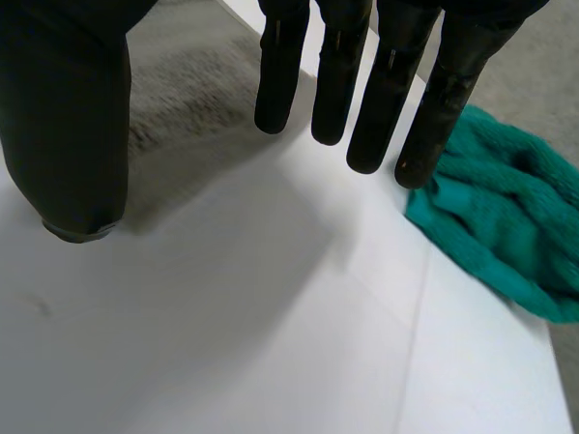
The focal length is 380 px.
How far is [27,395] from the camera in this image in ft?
0.318

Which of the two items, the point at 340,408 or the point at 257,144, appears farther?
the point at 257,144

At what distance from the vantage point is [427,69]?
2.019ft

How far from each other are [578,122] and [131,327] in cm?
68.7

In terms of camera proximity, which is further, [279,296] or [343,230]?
[343,230]

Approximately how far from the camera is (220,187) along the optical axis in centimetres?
17.3

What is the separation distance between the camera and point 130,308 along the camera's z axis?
0.122m

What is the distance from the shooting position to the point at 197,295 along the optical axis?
13.9cm

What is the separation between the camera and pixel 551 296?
266mm

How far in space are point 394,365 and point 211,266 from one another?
0.333 feet

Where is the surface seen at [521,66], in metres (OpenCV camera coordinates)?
(0.345, -0.225, 0.572)

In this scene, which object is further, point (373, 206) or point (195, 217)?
point (373, 206)

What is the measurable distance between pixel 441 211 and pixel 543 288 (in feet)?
0.311

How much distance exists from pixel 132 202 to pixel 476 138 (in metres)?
0.211

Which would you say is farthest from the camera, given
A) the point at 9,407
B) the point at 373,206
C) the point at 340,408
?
the point at 373,206

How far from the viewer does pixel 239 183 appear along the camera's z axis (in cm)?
18.1

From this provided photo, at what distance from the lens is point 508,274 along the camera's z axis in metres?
0.260

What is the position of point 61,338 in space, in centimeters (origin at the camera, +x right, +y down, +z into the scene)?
(-6.6, 3.5, 10.7)

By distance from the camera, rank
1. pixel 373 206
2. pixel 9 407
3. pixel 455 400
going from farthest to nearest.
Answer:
pixel 373 206
pixel 455 400
pixel 9 407

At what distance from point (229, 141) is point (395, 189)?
135 millimetres

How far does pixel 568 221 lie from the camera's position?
23.7 cm

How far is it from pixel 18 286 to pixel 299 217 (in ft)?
0.401

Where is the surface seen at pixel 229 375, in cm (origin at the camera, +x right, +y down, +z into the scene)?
(-2.1, 5.6, 13.3)
